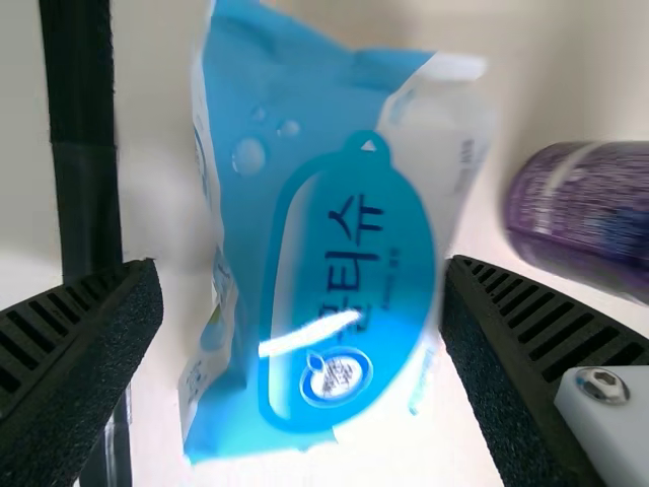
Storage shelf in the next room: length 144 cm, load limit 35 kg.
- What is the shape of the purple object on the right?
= Cylindrical, like a can
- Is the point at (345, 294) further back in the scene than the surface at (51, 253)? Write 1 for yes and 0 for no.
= 0
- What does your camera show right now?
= A blue and white packet with Korean writing sits between two black gripper fingers over a white surface, with a purple cylindrical object to the right and a black strip to the left.
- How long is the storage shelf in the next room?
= The storage shelf in the next room is 144 cm long.
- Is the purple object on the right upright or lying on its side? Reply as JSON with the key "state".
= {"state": "lying on its side"}
